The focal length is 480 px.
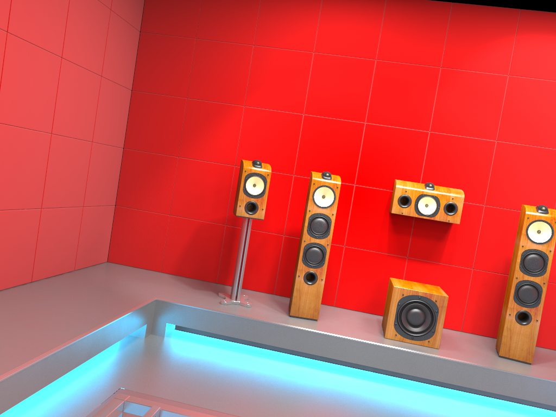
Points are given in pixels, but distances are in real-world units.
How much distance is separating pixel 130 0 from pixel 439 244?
313 centimetres

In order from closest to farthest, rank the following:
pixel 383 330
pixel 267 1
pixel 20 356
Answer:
pixel 20 356 < pixel 383 330 < pixel 267 1

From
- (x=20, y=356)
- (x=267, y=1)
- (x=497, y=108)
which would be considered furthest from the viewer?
(x=267, y=1)

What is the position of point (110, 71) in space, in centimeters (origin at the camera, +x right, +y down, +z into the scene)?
(-130, -107, 375)

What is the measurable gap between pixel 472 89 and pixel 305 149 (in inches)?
53.3

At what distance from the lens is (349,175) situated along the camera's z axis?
3859mm

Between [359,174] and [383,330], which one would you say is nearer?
[383,330]

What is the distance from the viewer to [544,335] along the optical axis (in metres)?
3.66

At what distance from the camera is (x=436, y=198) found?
3.54 metres

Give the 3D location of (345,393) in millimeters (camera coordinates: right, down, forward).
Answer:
(400, 1098, 2852)

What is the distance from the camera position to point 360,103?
3.83 metres

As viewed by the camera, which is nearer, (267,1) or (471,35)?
(471,35)

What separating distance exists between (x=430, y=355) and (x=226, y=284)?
5.73ft

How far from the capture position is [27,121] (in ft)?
9.61

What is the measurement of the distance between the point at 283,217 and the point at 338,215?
452 mm

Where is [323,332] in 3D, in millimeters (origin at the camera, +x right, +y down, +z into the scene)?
(302, 812, 3167)

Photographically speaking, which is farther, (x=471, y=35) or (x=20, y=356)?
(x=471, y=35)

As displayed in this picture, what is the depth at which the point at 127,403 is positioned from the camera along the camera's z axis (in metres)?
0.95

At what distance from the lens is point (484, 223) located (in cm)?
371

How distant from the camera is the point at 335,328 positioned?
10.8ft

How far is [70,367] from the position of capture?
2.35 meters

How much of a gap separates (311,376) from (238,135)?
2.00m

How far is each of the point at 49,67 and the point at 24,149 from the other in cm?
55
